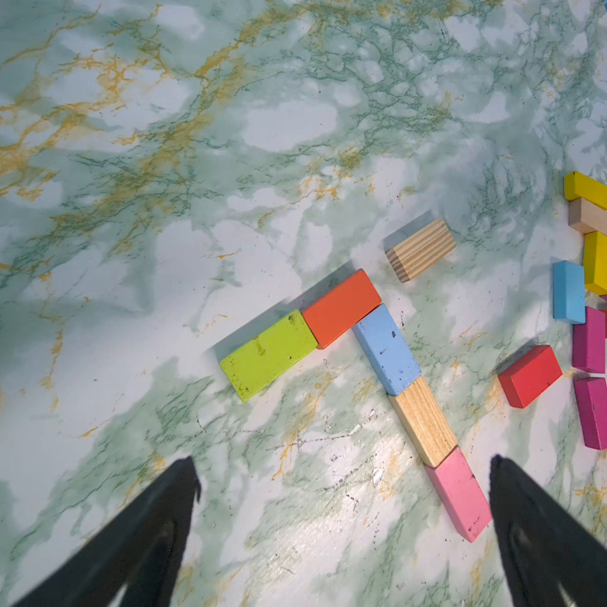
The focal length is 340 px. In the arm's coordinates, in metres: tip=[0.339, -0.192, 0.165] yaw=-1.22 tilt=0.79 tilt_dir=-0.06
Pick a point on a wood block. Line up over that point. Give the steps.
Wood block: pixel (413, 256)
Going straight down, the gripper lands at: (254, 416)
Error right in the image ≈ 0.121 m
Error up in the image ≈ 0.115 m
Image right, in the arm's axes = (cos(yaw), sin(yaw)) = (cos(-1.22), sin(-1.22)) = (0.344, -0.939)
Image up, in the arm's axes = (-sin(yaw), cos(yaw)) = (0.939, 0.344)
Move = error right × image right + error up × image up = 0.121 × (0.344, -0.939) + 0.115 × (0.939, 0.344) = (0.150, -0.074) m
Goal = tip + move = (0.339, -0.192) + (0.150, -0.074) = (0.489, -0.266) m
Distance to move = √(0.150² + (-0.074)²) = 0.167 m
Lined up to begin with (within 0.02 m)? 0.167 ≥ 0.02, so no
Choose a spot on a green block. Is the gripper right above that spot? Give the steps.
Green block: pixel (264, 357)
Going straight down, the gripper lands at: (254, 416)
Error right in the image ≈ 0.002 m
Error up in the image ≈ 0.037 m
Image right, in the arm's axes = (cos(yaw), sin(yaw)) = (cos(-1.22), sin(-1.22)) = (0.344, -0.939)
Image up, in the arm's axes = (-sin(yaw), cos(yaw)) = (0.939, 0.344)
Move = error right × image right + error up × image up = 0.002 × (0.344, -0.939) + 0.037 × (0.939, 0.344) = (0.035, 0.011) m
Goal = tip + move = (0.339, -0.192) + (0.035, 0.011) = (0.374, -0.181) m
Distance to move = √(0.035² + 0.011²) = 0.037 m
Lined up (within 0.02 m)? 0.037 ≥ 0.02, so no
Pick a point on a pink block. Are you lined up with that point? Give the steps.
Pink block: pixel (453, 479)
Going straight down, the gripper lands at: (254, 416)
Error right in the image ≈ 0.150 m
Error up in the image ≈ -0.047 m
Image right, in the arm's axes = (cos(yaw), sin(yaw)) = (cos(-1.22), sin(-1.22)) = (0.344, -0.939)
Image up, in the arm's axes = (-sin(yaw), cos(yaw)) = (0.939, 0.344)
Move = error right × image right + error up × image up = 0.150 × (0.344, -0.939) + (-0.047) × (0.939, 0.344) = (0.007, -0.157) m
Goal = tip + move = (0.339, -0.192) + (0.007, -0.157) = (0.346, -0.349) m
Distance to move = √(0.007² + (-0.157)²) = 0.157 m
Lined up (within 0.02 m)? 0.157 ≥ 0.02, so no
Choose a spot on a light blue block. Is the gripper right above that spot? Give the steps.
Light blue block: pixel (379, 334)
Going straight down, the gripper lands at: (254, 416)
Error right in the image ≈ 0.088 m
Error up in the image ≈ 0.054 m
Image right, in the arm's axes = (cos(yaw), sin(yaw)) = (cos(-1.22), sin(-1.22)) = (0.344, -0.939)
Image up, in the arm's axes = (-sin(yaw), cos(yaw)) = (0.939, 0.344)
Move = error right × image right + error up × image up = 0.088 × (0.344, -0.939) + 0.054 × (0.939, 0.344) = (0.081, -0.064) m
Goal = tip + move = (0.339, -0.192) + (0.081, -0.064) = (0.420, -0.256) m
Distance to move = √(0.081² + (-0.064)²) = 0.103 m
Lined up (within 0.02 m)? 0.103 ≥ 0.02, so no
